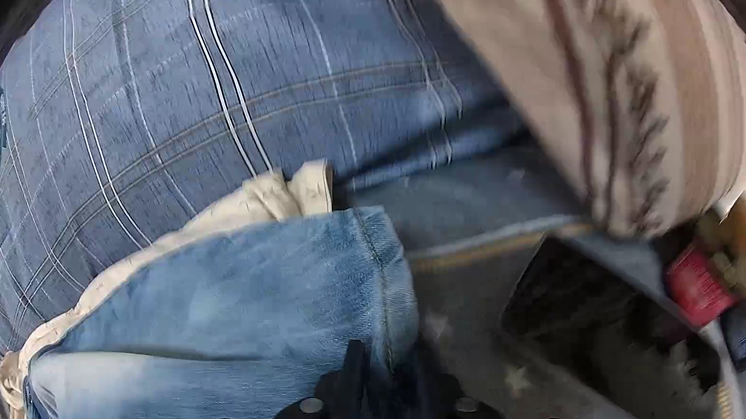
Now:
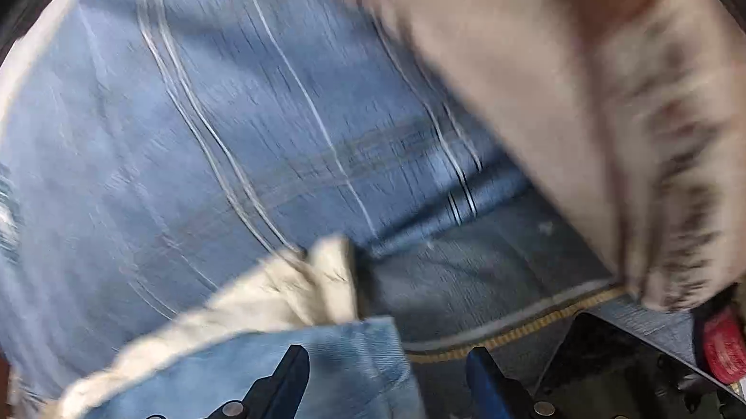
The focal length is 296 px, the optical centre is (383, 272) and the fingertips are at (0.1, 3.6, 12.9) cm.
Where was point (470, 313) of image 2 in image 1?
[444, 232]
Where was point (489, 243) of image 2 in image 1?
[464, 183]
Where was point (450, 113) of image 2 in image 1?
[438, 65]
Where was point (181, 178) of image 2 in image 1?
[182, 96]
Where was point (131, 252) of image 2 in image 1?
[116, 172]
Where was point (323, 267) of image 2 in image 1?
[304, 183]
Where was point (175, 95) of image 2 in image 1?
[195, 19]
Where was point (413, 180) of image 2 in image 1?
[400, 115]
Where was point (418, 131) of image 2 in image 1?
[409, 72]
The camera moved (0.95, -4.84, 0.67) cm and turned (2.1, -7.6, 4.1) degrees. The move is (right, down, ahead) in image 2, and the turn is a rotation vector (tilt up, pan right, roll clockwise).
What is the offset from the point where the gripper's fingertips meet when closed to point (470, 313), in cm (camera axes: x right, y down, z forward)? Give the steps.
Match in image 1: (444, 232)
Lens distortion: small
Corrected for the turn = (444, 232) rotated by (-2.1, 7.6, -4.1) degrees = (483, 236)
Shift in y = 236 − 313 = -77 px
Pixels from centre = 236 − 272 = -36 px
Depth = (focal length × move down − pixels from centre × move ahead) ÷ shift = (296 × (-4.84) − (-36) × 0.67) ÷ (-77) = (-1432.64 − (-24.12)) ÷ (-77) = -1408.52 ÷ (-77) = 18.3 cm
Right of the camera ≈ 5.6 cm
Down from the camera ≈ 2.6 cm
From the fingertips = (right, down, depth) − fingertips = (5.6, 2.6, 18.3) − (0.1, 3.6, 12.9) = (5.5, -1.0, 5.4) cm
Would the fingertips close on that exact spot? no
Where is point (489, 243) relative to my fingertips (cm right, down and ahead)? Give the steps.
Match in image 1: (464, 183)
Lens distortion: too large to triangulate
Depth ≈ 21.5 cm
Right of the camera ≈ 8.1 cm
Down from the camera ≈ -2.2 cm
From the fingertips = (right, down, depth) − fingertips = (8.1, -2.2, 21.5) − (0.1, 3.6, 12.9) = (8.0, -5.8, 8.6) cm
Would the fingertips close on that exact spot? no
